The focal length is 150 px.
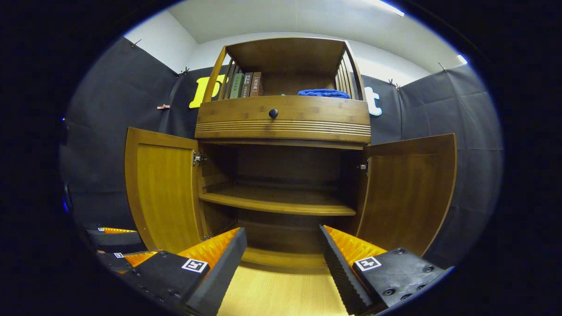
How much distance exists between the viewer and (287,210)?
40.9 cm

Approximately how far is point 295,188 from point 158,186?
0.595 meters

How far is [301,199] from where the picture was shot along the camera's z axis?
0.527 m

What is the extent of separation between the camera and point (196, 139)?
42.6cm

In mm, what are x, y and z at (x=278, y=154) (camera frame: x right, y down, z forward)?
(-11, -19, 759)

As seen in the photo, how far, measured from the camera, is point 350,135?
0.369m

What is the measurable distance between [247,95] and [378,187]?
0.652 meters

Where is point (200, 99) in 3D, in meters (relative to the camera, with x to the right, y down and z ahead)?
(-0.514, -0.433, 0.797)

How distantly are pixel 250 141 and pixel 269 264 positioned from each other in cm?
52.0

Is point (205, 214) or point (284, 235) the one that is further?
point (284, 235)

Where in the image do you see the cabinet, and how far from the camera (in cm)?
(284, 177), 75.4 cm

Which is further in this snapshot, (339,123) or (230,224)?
(230,224)

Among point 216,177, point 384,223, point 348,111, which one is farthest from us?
point 216,177

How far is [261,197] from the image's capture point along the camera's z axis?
1.748 ft

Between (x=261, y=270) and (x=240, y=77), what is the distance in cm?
96.2

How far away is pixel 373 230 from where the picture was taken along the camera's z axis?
26.9cm

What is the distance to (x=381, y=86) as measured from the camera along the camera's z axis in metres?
0.884

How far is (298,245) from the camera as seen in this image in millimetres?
585
